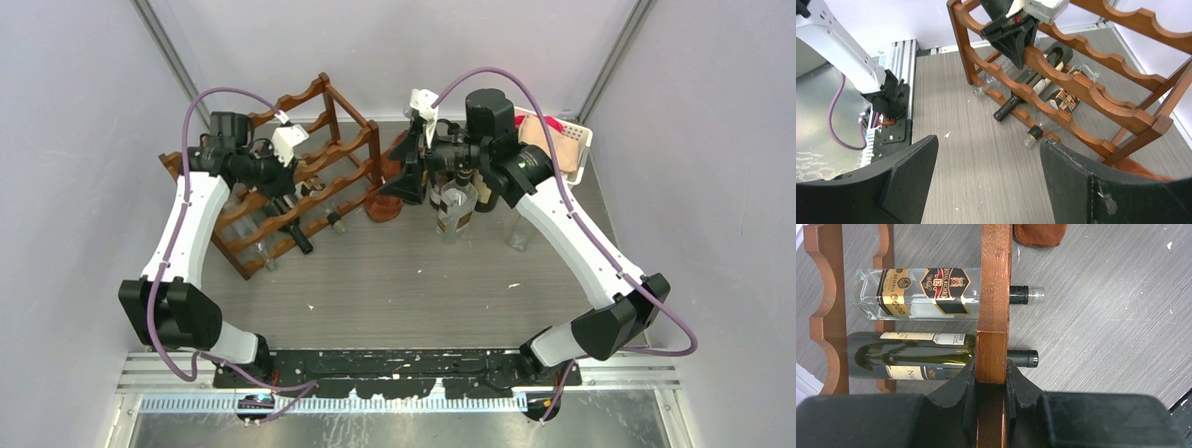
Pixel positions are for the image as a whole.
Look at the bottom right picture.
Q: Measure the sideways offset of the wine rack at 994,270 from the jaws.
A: 0.3 centimetres right.
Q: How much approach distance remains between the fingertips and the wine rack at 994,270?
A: 2.1 centimetres.
